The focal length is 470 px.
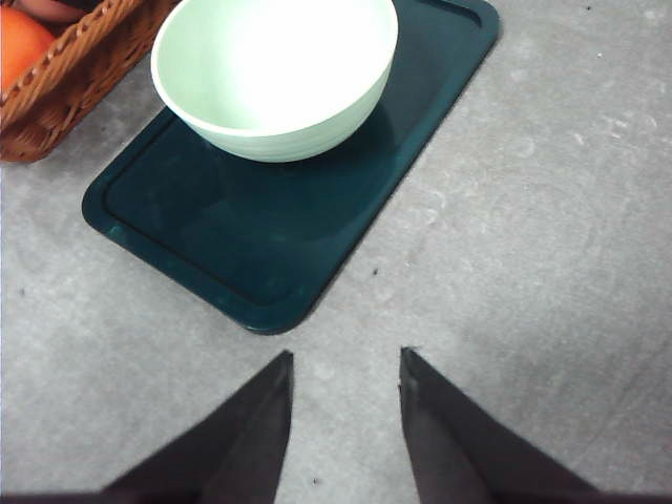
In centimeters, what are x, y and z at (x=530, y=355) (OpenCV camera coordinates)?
(9.0, 5.1, 23.0)

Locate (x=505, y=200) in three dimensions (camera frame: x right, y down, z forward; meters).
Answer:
(0.090, -0.028, 0.267)

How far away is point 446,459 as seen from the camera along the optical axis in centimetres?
8.3

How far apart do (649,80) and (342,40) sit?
189mm

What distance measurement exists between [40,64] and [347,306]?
19.3cm

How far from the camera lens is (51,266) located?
28.1cm

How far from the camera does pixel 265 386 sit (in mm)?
102

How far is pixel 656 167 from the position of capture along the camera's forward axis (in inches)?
10.45

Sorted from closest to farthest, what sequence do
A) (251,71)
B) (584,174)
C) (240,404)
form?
(240,404), (584,174), (251,71)

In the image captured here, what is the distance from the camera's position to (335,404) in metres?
0.230

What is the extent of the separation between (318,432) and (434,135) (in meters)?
0.182

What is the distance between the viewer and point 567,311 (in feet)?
0.779

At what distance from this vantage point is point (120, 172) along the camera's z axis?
299 millimetres

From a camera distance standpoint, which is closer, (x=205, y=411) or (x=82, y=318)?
(x=205, y=411)

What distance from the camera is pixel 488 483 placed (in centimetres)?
6.9

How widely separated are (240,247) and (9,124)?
138mm

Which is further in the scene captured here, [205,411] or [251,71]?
[251,71]

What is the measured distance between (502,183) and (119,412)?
0.781ft

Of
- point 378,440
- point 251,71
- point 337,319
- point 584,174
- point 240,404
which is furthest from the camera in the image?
point 251,71

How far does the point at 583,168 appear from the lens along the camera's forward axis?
0.887ft

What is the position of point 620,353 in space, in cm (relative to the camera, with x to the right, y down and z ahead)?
(13.0, 4.9, 22.6)

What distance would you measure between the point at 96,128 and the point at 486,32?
0.883 ft

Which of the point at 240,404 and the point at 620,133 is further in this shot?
the point at 620,133
